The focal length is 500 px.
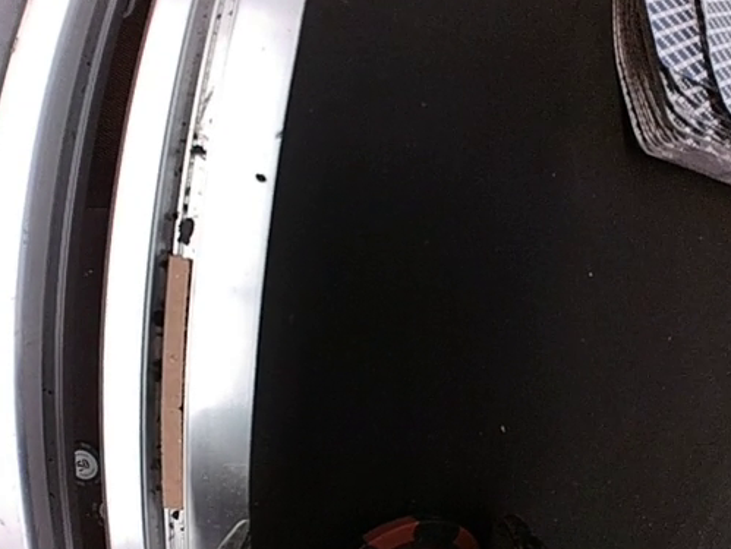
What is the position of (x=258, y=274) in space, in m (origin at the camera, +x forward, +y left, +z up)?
(0.080, 0.017, 0.000)

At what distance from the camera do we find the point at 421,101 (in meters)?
0.09

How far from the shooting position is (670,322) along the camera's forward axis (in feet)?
0.33

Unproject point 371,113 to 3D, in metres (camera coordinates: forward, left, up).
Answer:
(0.083, -0.001, 0.028)

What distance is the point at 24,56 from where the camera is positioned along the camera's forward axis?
0.07 m

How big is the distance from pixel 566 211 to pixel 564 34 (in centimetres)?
3.9

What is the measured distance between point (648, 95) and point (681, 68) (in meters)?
0.01

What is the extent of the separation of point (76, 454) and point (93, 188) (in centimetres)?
5.1

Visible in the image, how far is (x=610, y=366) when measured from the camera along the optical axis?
0.314 ft

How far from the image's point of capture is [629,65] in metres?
0.09

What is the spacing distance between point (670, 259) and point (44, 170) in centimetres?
12.9

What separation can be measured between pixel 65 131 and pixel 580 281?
0.10 m

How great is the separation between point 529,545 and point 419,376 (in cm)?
3.7

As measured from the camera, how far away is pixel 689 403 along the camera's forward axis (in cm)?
10.2

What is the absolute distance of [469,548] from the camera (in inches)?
3.34

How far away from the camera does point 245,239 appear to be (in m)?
0.08

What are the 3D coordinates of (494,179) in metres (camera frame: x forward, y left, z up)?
(0.089, -0.024, 0.018)

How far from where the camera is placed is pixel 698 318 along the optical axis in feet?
0.33
